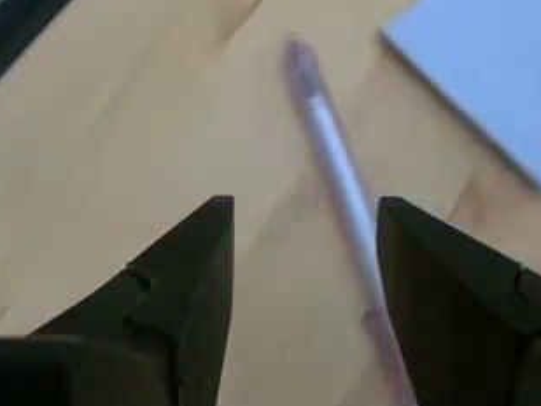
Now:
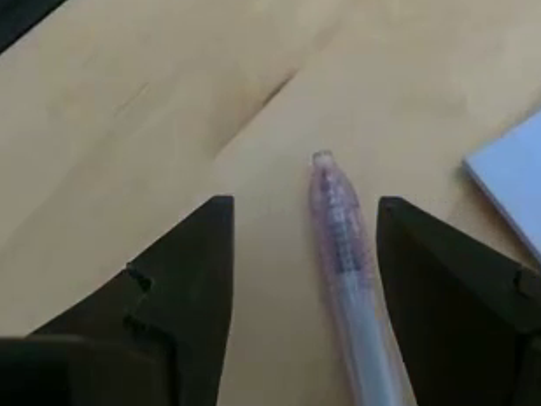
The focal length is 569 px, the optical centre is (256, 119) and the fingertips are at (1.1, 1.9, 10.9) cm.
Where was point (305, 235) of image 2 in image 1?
[287, 94]
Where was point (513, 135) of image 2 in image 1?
[416, 9]
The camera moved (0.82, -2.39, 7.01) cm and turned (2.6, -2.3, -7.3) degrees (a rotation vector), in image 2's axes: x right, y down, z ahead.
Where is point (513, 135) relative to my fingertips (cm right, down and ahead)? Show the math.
Same point in image 1: (416, 9)
Lens distortion: small
Without the rotation = (416, 9) rotated by (-2.6, 2.3, 7.3) degrees = (451, 57)
Disparity in y = 57 - 135 = -78 px
Pixels from centre = 57 - 119 = -62 px
Depth = (focal length * move down - pixels from centre * move ahead) / disparity = (569 * (-2.39) - (-62) * 7.01) / (-78) = (-1359.91 - (-434.62)) / (-78) = -925.29 / (-78) = 11.9 cm
Right of the camera = (x - centre x) * depth / focal length = (513 - 256) * 11.9 / 569 = 5.4 cm
Down from the camera = (y - centre y) * depth / focal length = (135 - 119) * 11.9 / 569 = 0.3 cm
Offset = (right, down, depth) - fingertips = (5.4, 0.3, 11.9) - (1.1, 1.9, 10.9) = (4.3, -1.6, 1.0) cm
Would the fingertips close on that exact spot? maybe
